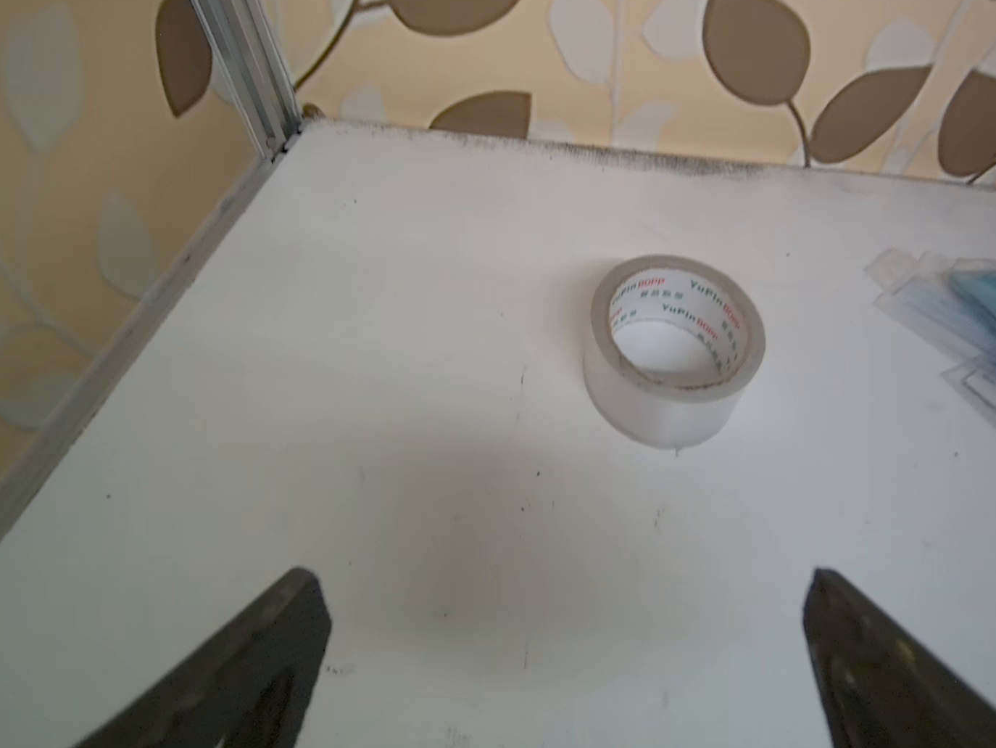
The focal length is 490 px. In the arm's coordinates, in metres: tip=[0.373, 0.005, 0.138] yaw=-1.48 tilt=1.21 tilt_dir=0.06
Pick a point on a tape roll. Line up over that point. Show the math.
Tape roll: at (675, 352)
Going straight down, the gripper lands at: (537, 698)
Offset right in the picture: about 0.084 m
Offset up in the picture: about 0.170 m
Picture right, in the arm's axes = (cos(yaw), sin(yaw)) = (cos(-1.48), sin(-1.48)) = (0.091, -0.996)
Picture up, in the arm's axes = (-sin(yaw), cos(yaw)) = (0.996, 0.091)
Move = offset right * picture right + offset up * picture up = 0.084 * (0.091, -0.996) + 0.170 * (0.996, 0.091) = (0.177, -0.068) m
New position = tip + move = (0.373, 0.005) + (0.177, -0.068) = (0.550, -0.063) m
Distance to move = sqrt(0.177^2 + (-0.068)^2) = 0.190 m
Lined up already (within 0.02 m)? 0.190 >= 0.02, so no
